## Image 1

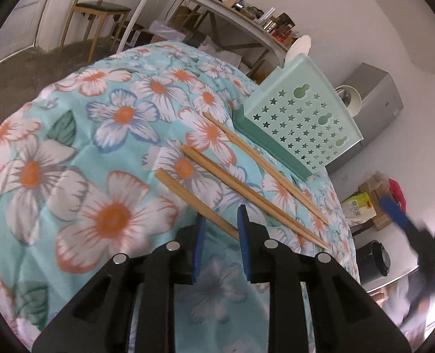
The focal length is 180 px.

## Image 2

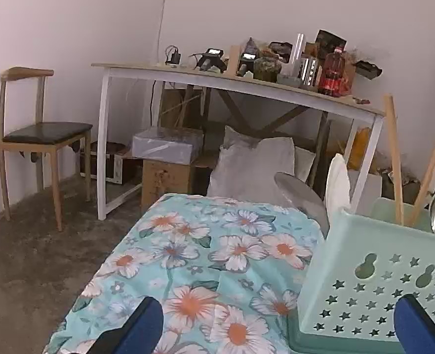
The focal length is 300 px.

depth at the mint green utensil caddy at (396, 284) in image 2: 20.0cm
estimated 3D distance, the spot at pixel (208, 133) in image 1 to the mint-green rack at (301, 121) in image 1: 13.9cm
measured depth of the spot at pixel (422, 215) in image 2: 23.4cm
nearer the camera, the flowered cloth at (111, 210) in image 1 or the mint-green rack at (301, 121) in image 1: the flowered cloth
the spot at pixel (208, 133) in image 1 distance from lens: 17.7cm
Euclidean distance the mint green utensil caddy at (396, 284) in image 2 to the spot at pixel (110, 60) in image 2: 218.7cm
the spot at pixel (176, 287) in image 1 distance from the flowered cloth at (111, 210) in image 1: 5.5cm
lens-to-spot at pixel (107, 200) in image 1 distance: 8.5cm
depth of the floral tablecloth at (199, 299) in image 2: 27.0cm
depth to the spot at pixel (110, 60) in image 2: 196.2cm
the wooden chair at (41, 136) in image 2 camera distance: 116.7cm
